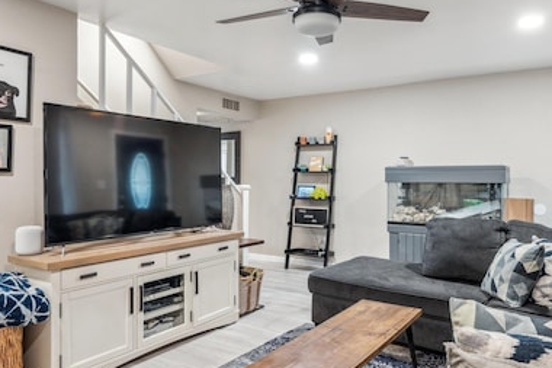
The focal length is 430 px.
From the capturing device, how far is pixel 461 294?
2.74m

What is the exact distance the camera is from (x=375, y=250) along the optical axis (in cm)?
551

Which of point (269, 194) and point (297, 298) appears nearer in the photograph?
point (297, 298)

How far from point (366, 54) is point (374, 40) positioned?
428mm

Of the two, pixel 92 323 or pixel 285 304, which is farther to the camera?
pixel 285 304

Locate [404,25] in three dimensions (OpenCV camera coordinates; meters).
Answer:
(1.01, -1.24, 3.21)

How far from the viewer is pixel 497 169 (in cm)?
430

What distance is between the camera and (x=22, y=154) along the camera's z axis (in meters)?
3.04

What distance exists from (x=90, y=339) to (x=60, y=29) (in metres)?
2.15

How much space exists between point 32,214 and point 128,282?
83cm

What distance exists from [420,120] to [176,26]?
308 centimetres

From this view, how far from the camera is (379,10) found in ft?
7.68

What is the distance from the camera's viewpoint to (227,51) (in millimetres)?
4110

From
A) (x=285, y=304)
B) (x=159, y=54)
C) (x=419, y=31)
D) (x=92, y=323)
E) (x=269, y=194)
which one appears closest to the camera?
(x=92, y=323)

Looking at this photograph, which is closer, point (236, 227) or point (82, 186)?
point (82, 186)

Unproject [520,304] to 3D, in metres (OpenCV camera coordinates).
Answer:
(1.50, 0.74, 2.48)

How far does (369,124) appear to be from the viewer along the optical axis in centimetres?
554

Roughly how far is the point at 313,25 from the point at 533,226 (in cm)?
224

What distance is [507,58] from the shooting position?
13.1 ft

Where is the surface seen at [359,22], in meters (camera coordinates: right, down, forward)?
(0.66, -1.26, 3.23)

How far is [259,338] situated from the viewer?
3385 mm

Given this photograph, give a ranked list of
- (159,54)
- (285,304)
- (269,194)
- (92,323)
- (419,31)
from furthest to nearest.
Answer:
(269,194), (159,54), (285,304), (419,31), (92,323)

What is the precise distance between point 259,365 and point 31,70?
2541mm
